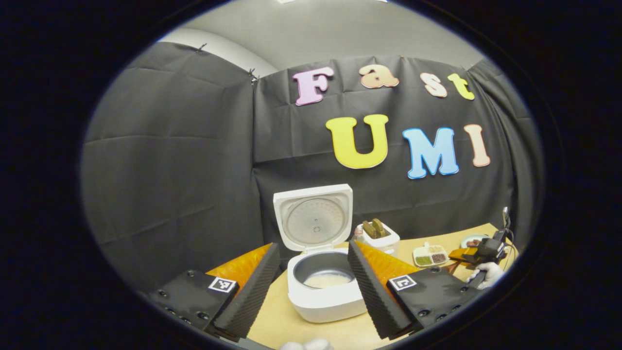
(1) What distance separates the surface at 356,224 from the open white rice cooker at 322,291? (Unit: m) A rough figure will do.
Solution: Just about 0.62 m.
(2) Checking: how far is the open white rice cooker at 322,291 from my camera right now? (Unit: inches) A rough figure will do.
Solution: About 12 in.
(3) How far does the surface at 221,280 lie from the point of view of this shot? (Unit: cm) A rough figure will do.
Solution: 6 cm.
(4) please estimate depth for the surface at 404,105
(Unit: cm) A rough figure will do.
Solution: The surface at 404,105 sits about 73 cm away.
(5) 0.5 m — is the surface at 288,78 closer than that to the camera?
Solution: No.
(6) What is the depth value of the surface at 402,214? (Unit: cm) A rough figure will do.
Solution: Its depth is about 80 cm.
